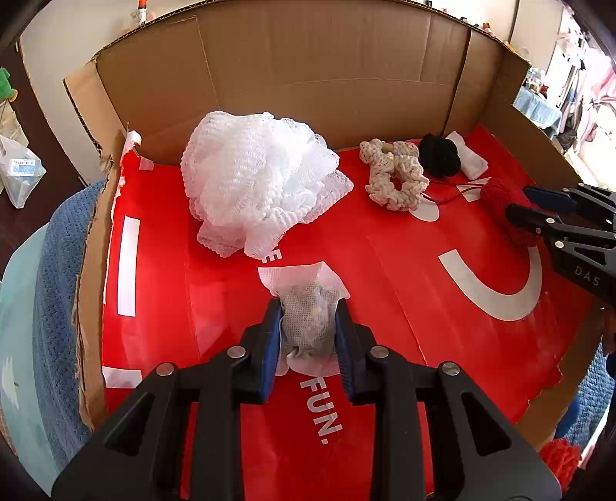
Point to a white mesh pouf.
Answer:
(261,172)

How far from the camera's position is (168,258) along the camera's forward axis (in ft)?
0.390

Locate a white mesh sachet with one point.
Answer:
(308, 308)

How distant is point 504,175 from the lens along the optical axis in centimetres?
18.8

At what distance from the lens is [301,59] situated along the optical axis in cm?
11.8

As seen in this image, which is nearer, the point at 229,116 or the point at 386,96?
the point at 229,116

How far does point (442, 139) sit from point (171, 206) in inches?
8.66

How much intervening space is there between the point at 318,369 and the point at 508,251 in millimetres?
179

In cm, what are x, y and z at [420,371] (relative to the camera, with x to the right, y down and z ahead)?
(4.1, 4.5, 7.0)

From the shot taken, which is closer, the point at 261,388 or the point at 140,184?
the point at 261,388

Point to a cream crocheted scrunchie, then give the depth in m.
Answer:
(397,172), 0.153 m

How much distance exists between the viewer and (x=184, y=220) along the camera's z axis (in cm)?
13.6

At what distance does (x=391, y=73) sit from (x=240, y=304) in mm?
197

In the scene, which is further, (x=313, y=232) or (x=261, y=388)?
(x=313, y=232)

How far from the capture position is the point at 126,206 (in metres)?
0.109

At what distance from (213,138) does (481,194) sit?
218 mm

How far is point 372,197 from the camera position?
0.519ft

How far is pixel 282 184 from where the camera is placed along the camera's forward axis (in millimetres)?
110

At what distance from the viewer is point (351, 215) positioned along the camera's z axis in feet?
0.526

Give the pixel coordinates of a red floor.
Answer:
(405, 308)

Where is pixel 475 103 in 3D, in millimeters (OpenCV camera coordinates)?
(185, -155, 173)
